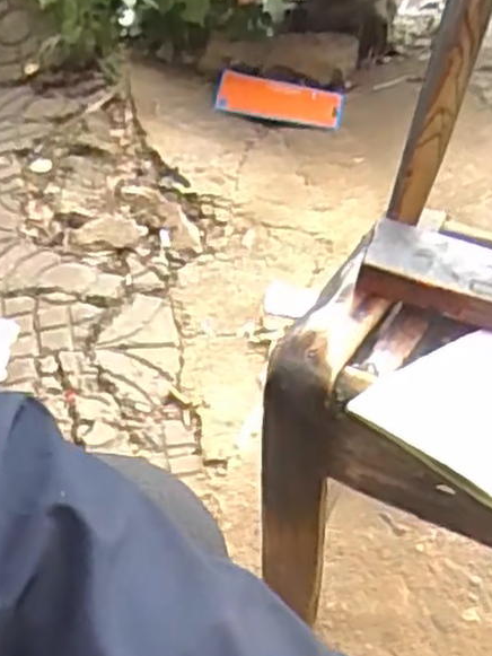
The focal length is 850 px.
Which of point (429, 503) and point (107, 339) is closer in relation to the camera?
point (429, 503)

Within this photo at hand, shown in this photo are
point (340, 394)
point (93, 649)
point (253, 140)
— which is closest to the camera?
point (93, 649)

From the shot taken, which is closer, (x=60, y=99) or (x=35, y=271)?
(x=35, y=271)

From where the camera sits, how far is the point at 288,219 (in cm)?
133.3

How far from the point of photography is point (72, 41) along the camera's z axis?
5.364 feet

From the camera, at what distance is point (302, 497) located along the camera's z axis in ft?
2.185

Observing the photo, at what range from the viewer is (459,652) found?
771 mm

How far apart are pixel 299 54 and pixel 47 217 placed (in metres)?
0.662

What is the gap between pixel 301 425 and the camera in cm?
64.0

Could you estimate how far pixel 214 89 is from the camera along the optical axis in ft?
5.388

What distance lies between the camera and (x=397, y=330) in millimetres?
665

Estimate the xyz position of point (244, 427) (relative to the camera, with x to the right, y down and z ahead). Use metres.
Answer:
(-0.002, 0.116, 0.984)

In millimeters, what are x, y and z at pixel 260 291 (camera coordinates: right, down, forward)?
(20, -48, 1189)

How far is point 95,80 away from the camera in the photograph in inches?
63.24

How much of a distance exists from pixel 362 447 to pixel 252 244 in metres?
0.671

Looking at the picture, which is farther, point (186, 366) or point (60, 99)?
point (60, 99)

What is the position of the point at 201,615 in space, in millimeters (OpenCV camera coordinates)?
(-14, 90, 260)

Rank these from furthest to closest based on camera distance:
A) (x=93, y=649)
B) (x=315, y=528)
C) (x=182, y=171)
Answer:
(x=182, y=171), (x=315, y=528), (x=93, y=649)

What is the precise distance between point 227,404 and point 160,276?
0.858 feet

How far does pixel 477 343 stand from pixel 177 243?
65.9cm

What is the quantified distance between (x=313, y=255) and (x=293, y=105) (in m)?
0.471

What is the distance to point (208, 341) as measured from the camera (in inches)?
43.56

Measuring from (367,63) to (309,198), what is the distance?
52.1 cm
